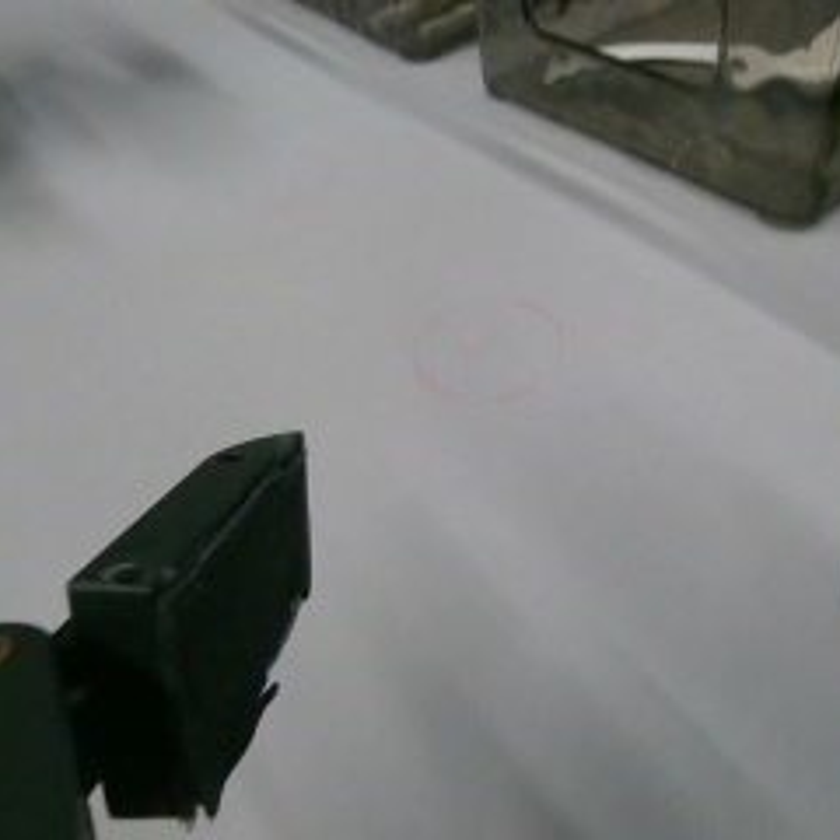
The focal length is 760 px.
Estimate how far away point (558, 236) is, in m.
0.229
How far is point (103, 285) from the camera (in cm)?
23.3
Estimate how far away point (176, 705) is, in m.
0.063
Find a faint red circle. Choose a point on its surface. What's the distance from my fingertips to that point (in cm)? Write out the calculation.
Where the fingertips would meet: at (570, 464), depth ≈ 11.2 cm
Faint red circle: at (488, 348), depth ≈ 19.8 cm
Ahead = object depth − fingertip depth = 19.8 − 11.2 = 8.6 cm
Right of the fingertips ≈ -1.4 cm
Down from the fingertips ≈ -2.5 cm
Total distance = √(ahead² + right² + down²) = √(8.6² + (-1.4)² + (-2.5)²) = 9.1 cm
